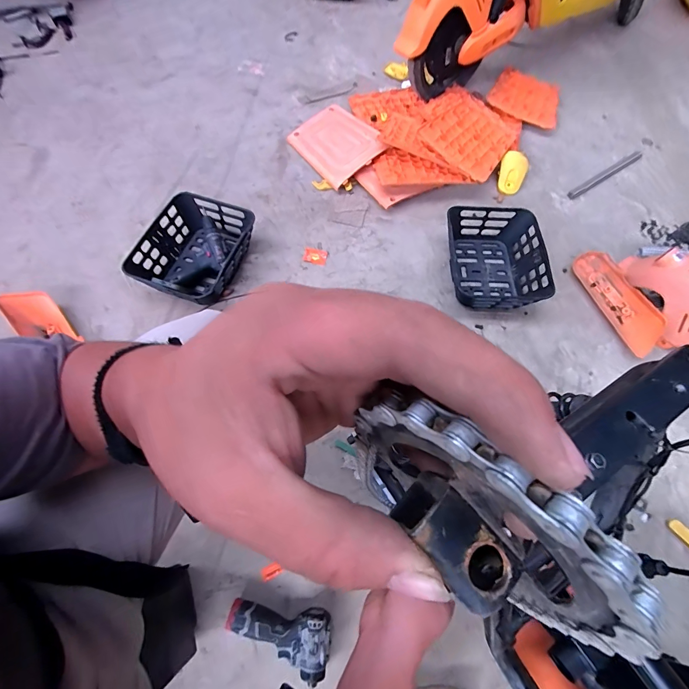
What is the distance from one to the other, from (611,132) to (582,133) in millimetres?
113

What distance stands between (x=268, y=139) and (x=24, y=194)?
85.7 centimetres

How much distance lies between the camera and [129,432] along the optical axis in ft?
0.705

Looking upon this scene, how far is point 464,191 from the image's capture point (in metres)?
1.167

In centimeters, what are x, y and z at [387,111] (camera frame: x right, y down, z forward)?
(17.2, -94.2, 139.7)

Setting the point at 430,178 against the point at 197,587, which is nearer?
the point at 197,587

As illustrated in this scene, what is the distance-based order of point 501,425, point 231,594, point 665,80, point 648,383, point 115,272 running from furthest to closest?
point 665,80
point 115,272
point 231,594
point 648,383
point 501,425

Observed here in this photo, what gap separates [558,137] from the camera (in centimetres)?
129.5

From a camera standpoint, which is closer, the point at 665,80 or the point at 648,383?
the point at 648,383

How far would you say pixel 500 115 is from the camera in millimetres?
1318

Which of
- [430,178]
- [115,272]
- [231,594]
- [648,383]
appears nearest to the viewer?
[648,383]

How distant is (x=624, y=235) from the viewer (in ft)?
3.678

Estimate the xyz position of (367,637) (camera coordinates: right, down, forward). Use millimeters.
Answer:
(22, 281, 331)

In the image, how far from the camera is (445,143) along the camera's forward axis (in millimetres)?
1144

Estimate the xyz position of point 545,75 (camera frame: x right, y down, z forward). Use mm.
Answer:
(865, -1159, 1491)

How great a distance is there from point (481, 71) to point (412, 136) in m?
0.670

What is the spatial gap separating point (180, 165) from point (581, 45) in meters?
1.863

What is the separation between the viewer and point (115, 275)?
3.377 ft

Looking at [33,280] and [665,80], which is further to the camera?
[665,80]

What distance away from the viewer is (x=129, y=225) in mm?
1108

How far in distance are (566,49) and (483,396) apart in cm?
223.9

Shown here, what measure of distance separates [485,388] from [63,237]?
4.495 feet

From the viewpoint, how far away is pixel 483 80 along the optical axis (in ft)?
5.062
